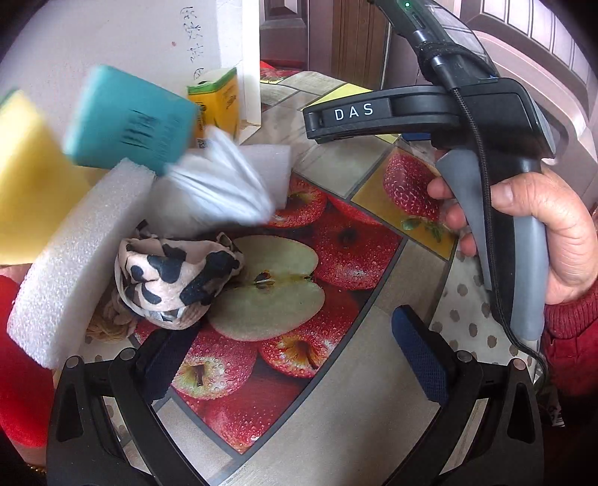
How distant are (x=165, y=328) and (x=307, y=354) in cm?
6.6

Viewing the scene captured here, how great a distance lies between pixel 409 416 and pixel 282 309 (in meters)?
0.09

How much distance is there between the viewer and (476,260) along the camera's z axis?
126 mm

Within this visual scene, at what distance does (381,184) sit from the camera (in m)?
0.17

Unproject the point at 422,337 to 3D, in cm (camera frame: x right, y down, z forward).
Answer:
(5.1, 3.8, 7.8)

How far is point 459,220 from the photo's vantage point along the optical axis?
0.368ft

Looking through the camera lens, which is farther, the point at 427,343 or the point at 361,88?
the point at 361,88

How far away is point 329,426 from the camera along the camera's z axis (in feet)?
0.26

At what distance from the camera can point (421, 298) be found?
0.12 meters

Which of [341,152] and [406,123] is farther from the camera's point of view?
[341,152]

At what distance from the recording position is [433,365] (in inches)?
2.53

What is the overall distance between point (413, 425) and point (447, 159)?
14.3 cm

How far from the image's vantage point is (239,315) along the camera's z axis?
4.37 inches

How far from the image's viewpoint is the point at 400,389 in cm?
8.8

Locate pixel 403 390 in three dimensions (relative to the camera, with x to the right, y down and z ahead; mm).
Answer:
(53, 72, 87)

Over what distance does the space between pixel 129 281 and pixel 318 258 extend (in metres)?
0.10
